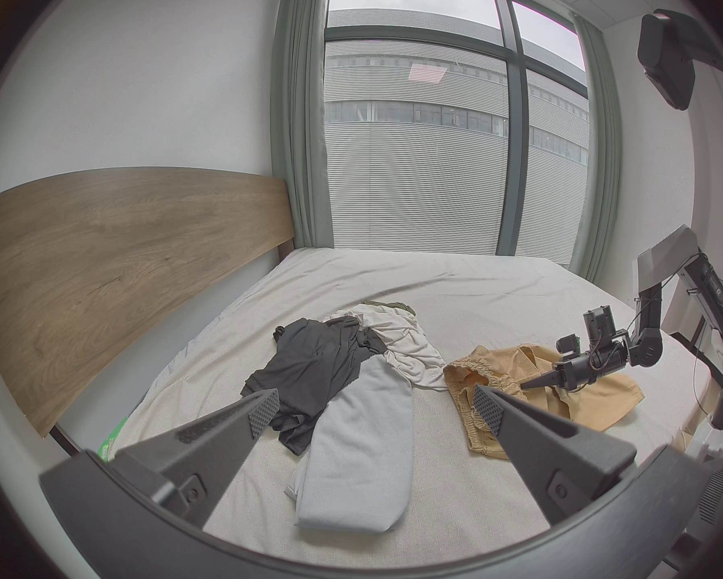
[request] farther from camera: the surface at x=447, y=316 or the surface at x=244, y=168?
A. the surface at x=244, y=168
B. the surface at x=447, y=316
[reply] A
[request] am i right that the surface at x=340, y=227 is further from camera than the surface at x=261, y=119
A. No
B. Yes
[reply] B
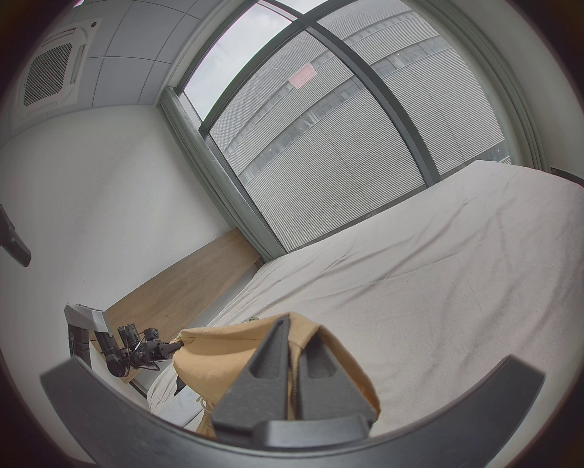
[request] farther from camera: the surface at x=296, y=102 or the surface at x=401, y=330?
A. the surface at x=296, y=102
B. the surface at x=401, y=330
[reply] A
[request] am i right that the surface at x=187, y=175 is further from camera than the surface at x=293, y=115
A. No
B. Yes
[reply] B
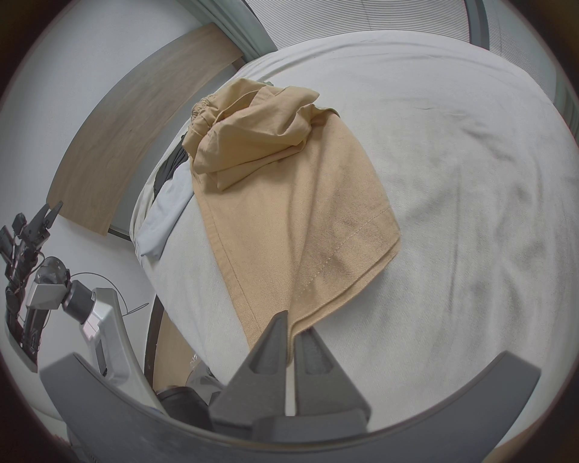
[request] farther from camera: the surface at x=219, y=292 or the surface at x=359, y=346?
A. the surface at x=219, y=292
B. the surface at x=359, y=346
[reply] A
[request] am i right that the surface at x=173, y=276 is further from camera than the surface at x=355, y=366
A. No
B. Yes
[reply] B
